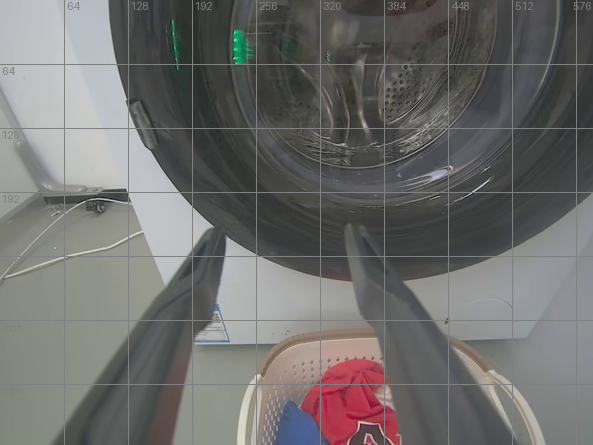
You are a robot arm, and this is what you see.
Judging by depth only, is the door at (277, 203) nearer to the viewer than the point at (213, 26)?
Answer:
No.
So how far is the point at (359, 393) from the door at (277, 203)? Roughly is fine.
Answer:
0.28 m.
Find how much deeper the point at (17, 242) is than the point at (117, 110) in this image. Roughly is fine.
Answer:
0.60 m.
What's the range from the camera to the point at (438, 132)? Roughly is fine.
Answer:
0.37 m.
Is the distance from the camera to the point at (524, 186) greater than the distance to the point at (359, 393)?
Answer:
No.
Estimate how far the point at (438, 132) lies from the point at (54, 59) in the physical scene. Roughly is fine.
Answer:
1.02 m.
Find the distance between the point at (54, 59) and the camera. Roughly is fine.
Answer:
0.81 m.
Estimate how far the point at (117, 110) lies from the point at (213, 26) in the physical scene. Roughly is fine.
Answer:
0.13 m.
